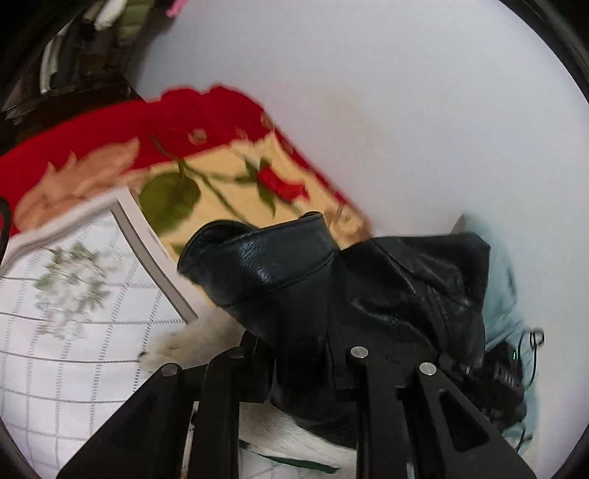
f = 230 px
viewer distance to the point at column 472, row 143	49 centimetres.
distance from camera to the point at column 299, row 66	58 centimetres.
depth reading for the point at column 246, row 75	66 centimetres.
